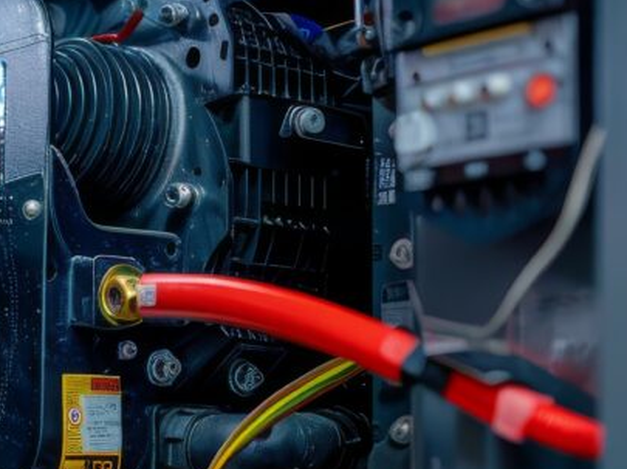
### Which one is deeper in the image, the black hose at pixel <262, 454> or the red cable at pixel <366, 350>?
The black hose

